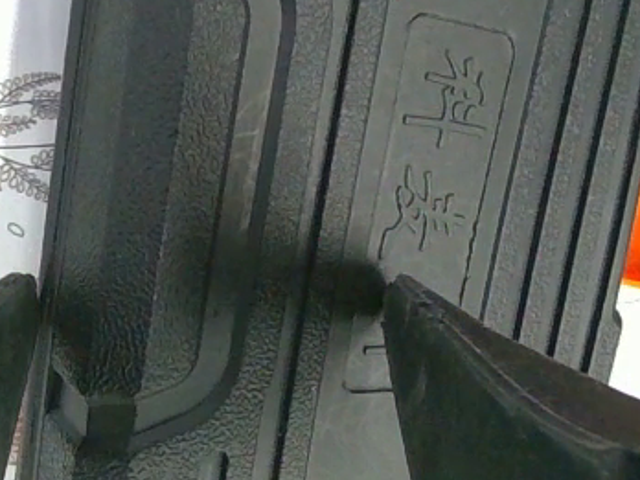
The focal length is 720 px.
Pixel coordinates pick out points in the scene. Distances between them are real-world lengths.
the spot at pixel 615,116 ↔ the spot at pixel 232,344 distance: 105 millimetres
closer to viewer the spot at pixel 135,52 vs the spot at pixel 232,344: the spot at pixel 135,52
true distance the spot at pixel 144,295 to the spot at pixel 206,219: 17 millimetres
far object the spot at pixel 206,219 vs the spot at pixel 615,116: the spot at pixel 615,116
distance from camera to the spot at pixel 144,295: 123 millimetres
the spot at pixel 135,52 ↔ the spot at pixel 192,330 distance: 50 millimetres
distance from camera to the spot at pixel 192,330: 130 millimetres
